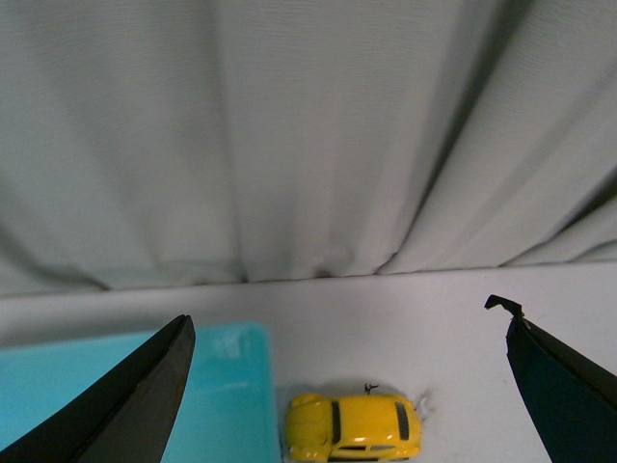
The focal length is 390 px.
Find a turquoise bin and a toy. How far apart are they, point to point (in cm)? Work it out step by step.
Turquoise bin: pixel (226, 422), depth ~ 29.9 cm
Toy: pixel (348, 428), depth ~ 26.7 cm
Offset across the image ~ 9.3 cm
Depth offset = 29.9 - 26.7 = 3.2 cm
Straight-line distance = sqrt(offset across the image**2 + depth offset**2) = sqrt(9.3**2 + 3.2**2) = 9.8 cm
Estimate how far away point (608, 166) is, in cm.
25.4
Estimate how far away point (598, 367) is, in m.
0.079
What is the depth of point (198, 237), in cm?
28.8
